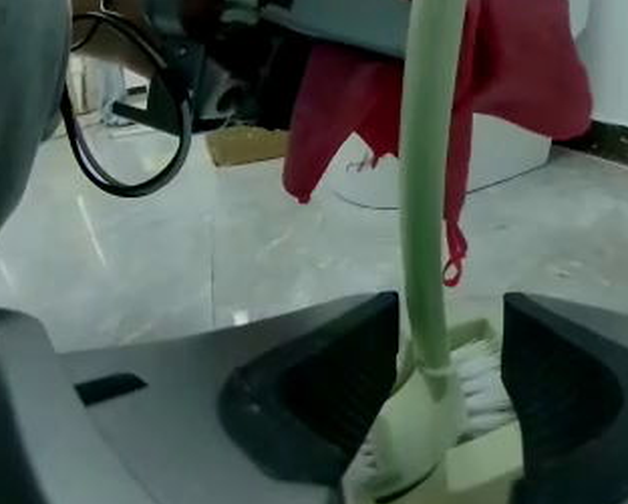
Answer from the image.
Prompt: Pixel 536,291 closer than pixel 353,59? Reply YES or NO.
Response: NO

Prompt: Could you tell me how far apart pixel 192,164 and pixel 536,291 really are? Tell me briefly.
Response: The estimated distance from pixel 536,291 to pixel 192,164 is 846mm.

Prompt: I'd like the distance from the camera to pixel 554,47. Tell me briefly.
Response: Pixel 554,47 lies at roughly 65mm from the camera.

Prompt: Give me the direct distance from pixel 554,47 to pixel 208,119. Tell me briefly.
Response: Measured point to point, pixel 554,47 and pixel 208,119 are 178mm apart.

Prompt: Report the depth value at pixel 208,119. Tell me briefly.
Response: Relative to the camera, pixel 208,119 sits at a depth of 170mm.

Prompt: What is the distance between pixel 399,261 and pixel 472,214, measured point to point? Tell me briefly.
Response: The distance separating pixel 399,261 and pixel 472,214 is roughly 164mm.

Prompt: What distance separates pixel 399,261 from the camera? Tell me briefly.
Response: From where the picture was taken, pixel 399,261 is about 388mm away.

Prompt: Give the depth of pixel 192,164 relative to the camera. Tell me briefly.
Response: Pixel 192,164 is at a depth of 846mm.

